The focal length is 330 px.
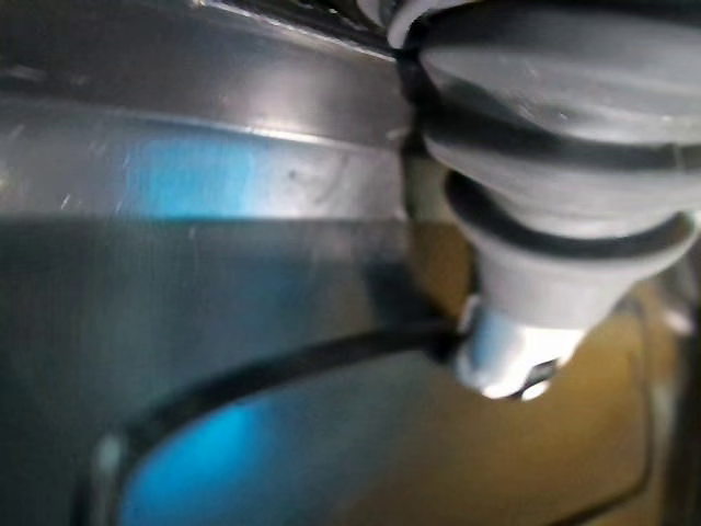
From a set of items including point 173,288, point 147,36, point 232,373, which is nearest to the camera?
point 147,36

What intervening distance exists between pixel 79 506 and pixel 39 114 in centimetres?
10.9

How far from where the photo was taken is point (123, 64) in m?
0.079

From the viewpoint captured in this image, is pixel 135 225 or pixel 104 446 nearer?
pixel 135 225

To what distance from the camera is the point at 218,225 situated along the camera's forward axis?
0.099 meters

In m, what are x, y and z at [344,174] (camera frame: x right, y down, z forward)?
(-0.006, -0.034, 0.115)

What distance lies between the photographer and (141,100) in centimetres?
8.4

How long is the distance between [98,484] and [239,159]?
0.117 metres

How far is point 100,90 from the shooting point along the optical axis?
8.1cm

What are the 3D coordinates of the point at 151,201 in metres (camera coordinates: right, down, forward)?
(-0.058, -0.020, 0.092)

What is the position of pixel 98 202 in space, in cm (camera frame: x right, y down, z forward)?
(-7.1, -1.9, 8.9)

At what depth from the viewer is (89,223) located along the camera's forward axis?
9.0 cm

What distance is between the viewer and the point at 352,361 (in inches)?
5.48

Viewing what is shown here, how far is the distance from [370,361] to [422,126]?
0.089 metres

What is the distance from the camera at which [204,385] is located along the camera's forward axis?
138 mm

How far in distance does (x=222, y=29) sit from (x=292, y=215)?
5.0 cm

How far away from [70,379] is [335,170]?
4.35 inches

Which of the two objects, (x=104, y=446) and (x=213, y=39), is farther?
(x=104, y=446)

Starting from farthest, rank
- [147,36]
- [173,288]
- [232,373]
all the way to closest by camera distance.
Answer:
[232,373] > [173,288] > [147,36]

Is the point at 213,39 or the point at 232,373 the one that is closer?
the point at 213,39

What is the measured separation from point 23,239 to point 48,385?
0.040m

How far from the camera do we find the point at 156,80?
8.2 centimetres

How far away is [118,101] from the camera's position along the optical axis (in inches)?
3.28
